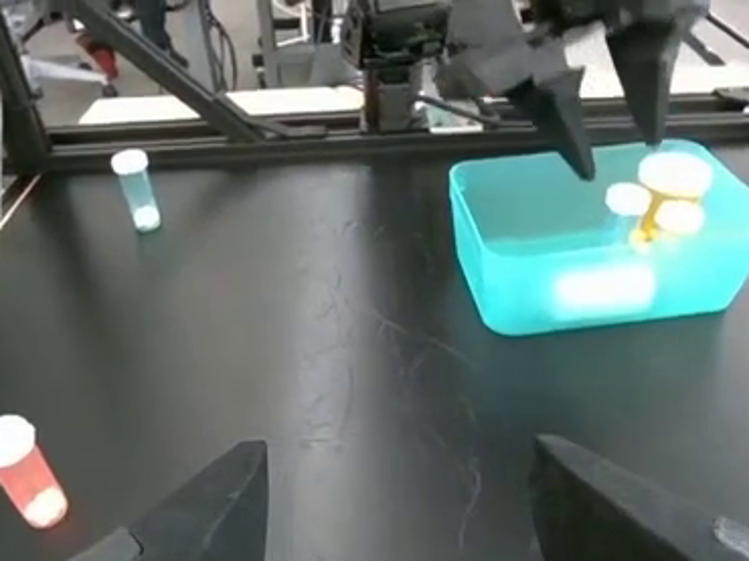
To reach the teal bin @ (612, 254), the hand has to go right.
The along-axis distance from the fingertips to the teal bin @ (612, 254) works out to 29 cm.
